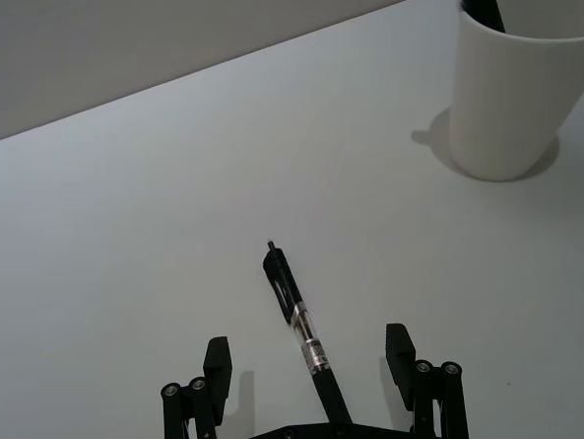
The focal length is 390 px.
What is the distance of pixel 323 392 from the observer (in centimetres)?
20.1

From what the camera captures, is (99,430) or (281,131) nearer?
(99,430)

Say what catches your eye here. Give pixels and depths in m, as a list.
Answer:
- pen (295, 309): 0.229 m

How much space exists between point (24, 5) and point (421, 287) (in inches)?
14.90

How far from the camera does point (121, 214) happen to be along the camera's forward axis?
0.982 feet

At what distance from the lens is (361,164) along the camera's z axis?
0.299m

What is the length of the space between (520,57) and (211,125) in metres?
0.245

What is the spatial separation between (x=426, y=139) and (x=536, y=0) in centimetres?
11.0

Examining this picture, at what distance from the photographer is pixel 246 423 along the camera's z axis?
20.4 centimetres

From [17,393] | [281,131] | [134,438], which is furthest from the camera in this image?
[281,131]

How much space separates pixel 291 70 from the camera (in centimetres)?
38.7

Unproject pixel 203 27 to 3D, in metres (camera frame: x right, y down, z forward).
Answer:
(-0.089, -0.193, 0.385)

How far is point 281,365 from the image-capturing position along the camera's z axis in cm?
21.9

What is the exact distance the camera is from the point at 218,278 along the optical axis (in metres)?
0.256

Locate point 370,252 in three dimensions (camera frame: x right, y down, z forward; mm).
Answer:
(51, 21, 253)

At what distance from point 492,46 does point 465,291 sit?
0.135m

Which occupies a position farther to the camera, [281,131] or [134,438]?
[281,131]

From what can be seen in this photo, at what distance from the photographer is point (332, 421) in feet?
0.637
